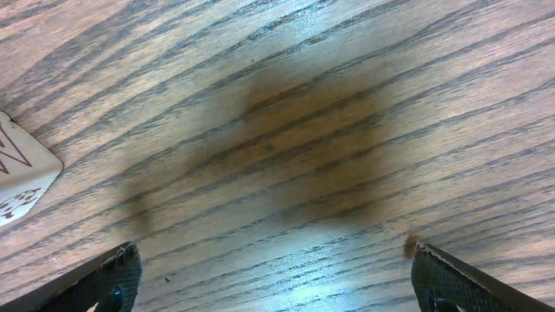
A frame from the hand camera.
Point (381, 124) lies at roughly 9 centimetres from the camera.
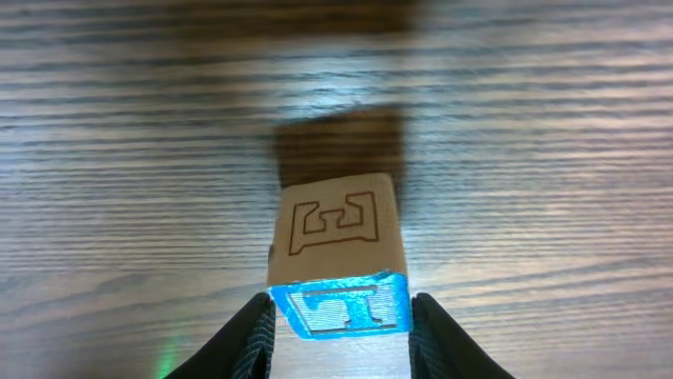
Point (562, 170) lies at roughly 9 centimetres from the camera.
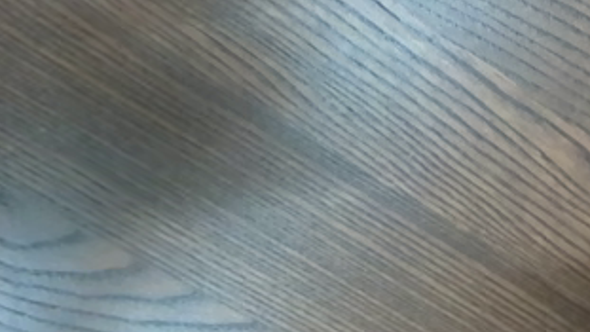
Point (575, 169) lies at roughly 31 centimetres from the camera.
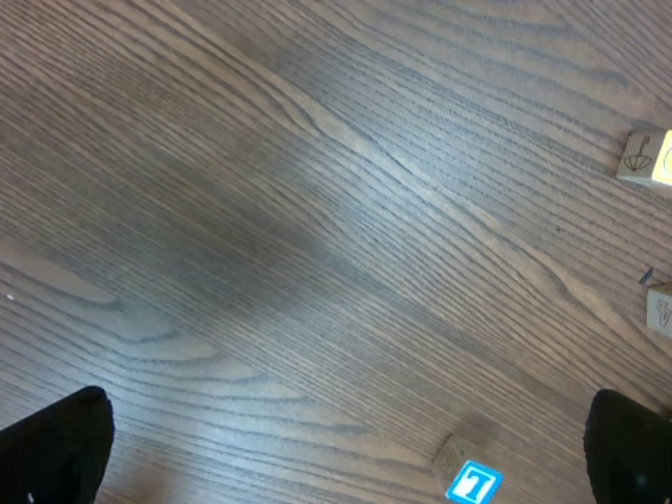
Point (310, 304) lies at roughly 29 centimetres from the camera.
